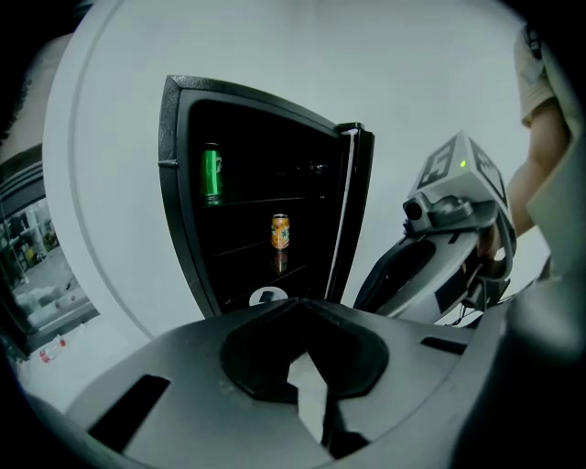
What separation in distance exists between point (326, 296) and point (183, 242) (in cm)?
46.6

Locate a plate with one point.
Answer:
(268, 296)

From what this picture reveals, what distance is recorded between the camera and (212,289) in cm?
19.3

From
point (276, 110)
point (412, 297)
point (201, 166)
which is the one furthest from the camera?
point (201, 166)

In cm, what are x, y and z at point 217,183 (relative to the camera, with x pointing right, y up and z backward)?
(-16.8, 10.5, -26.2)

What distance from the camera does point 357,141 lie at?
0.274 meters

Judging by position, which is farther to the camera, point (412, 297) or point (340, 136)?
point (340, 136)

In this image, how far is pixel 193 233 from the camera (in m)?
0.151

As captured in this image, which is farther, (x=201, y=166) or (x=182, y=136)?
(x=201, y=166)

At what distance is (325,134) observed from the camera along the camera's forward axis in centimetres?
24.5

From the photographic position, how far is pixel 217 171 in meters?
0.252

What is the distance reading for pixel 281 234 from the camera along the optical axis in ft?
1.497

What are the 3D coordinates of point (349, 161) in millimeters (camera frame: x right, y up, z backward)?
(128, 173, -303)

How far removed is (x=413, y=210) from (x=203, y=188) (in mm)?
336

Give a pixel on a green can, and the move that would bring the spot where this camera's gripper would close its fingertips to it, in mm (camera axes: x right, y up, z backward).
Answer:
(211,172), offset (-182, 176, -133)

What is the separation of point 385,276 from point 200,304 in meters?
0.258

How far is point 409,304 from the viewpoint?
0.207 feet

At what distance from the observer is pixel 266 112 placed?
15.9cm

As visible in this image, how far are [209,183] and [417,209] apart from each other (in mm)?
336

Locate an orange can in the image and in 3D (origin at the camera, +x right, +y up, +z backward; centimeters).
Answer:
(280, 231), at (-5.2, 0.5, -45.1)
